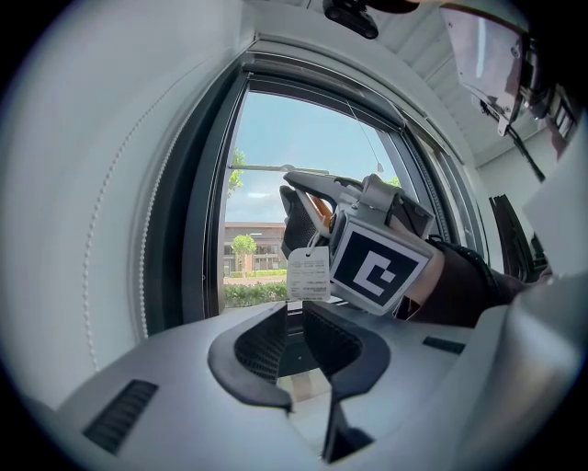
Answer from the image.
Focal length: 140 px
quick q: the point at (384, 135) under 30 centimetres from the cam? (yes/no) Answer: no
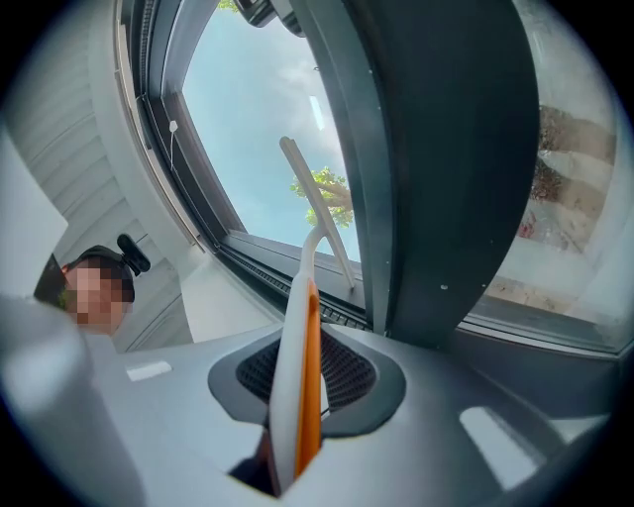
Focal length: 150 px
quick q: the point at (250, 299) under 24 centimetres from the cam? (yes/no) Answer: no
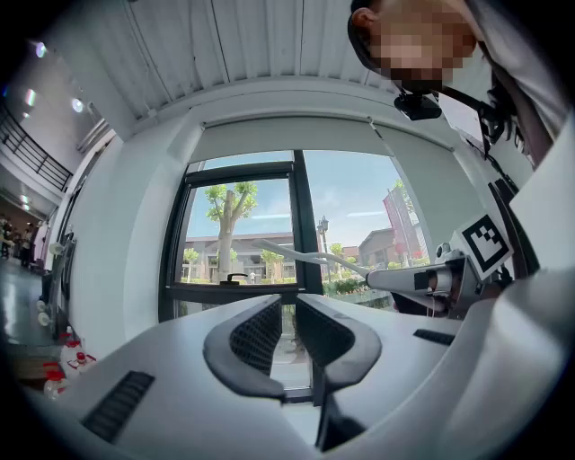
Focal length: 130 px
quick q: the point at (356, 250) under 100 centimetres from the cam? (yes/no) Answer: yes
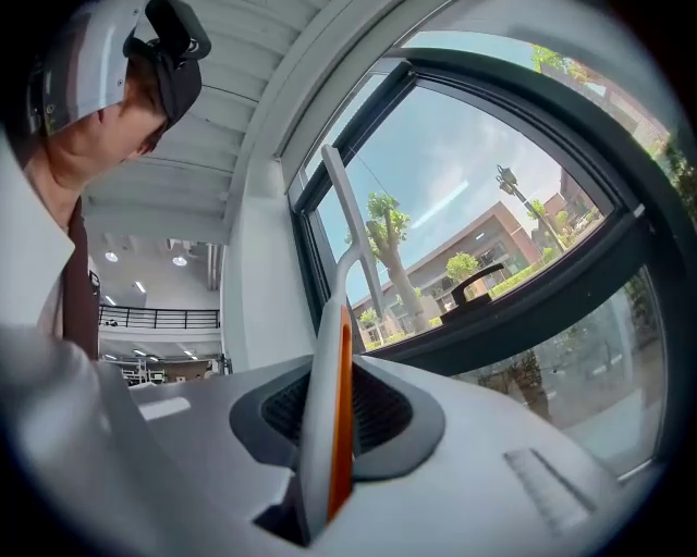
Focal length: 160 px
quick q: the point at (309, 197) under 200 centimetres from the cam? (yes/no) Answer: yes
